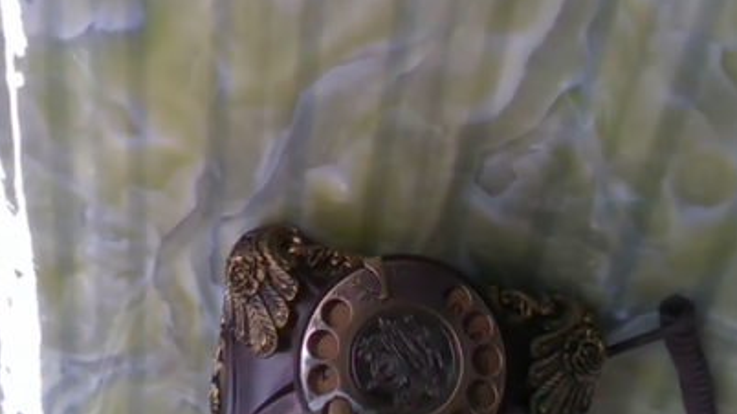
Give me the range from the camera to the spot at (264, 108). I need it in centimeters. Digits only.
38.5

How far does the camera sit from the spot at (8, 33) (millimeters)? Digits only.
387

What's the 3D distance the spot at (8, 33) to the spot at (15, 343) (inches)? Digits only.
7.5

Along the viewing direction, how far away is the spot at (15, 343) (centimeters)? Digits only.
48.4

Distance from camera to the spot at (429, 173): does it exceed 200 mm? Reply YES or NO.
YES

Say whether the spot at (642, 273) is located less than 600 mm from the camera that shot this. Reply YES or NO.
YES

